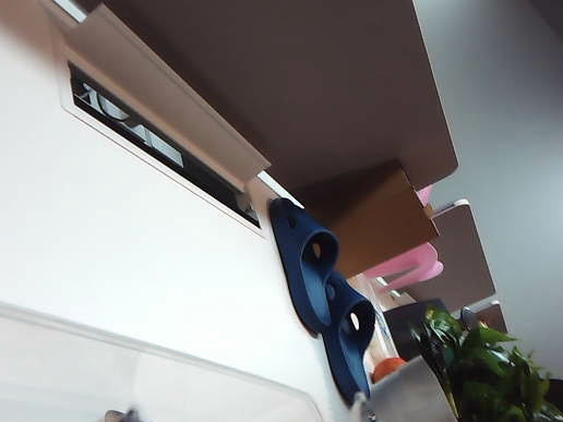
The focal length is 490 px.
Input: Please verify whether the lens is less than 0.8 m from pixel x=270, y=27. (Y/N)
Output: Y
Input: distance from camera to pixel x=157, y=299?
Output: Roughly 443 mm
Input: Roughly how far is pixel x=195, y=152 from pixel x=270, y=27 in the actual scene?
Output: Roughly 206 mm
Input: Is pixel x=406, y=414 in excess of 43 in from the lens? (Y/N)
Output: N
